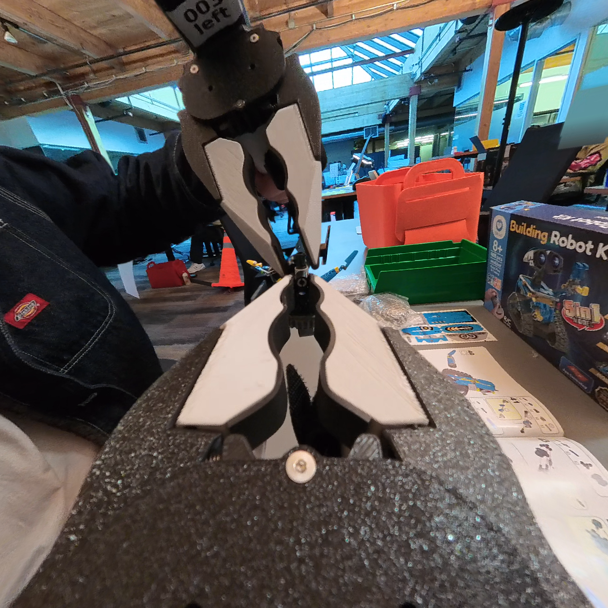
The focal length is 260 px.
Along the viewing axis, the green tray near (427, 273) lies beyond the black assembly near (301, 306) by 45.7 cm.
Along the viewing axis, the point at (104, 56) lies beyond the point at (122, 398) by 362.4 cm.
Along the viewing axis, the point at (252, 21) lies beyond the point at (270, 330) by 345.8 cm.
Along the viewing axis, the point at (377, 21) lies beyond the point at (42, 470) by 359.5 cm.
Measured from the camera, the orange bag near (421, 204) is 72.9 cm away.
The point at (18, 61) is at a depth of 376.1 cm.
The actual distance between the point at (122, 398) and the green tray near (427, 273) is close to 63.1 cm.
